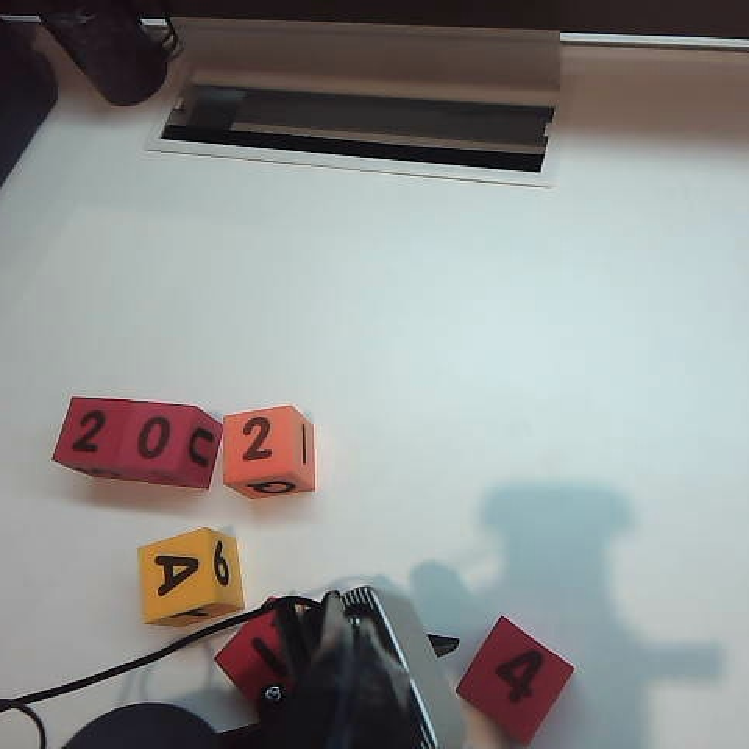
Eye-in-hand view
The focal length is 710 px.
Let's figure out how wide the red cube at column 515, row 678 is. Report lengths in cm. 4.9 cm
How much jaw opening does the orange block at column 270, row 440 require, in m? 0.062 m
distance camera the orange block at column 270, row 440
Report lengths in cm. 49.5 cm
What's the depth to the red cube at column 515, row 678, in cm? 41.1 cm
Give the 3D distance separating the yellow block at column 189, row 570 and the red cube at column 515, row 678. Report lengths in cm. 22.0 cm
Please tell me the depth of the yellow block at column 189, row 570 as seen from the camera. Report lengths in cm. 47.0 cm
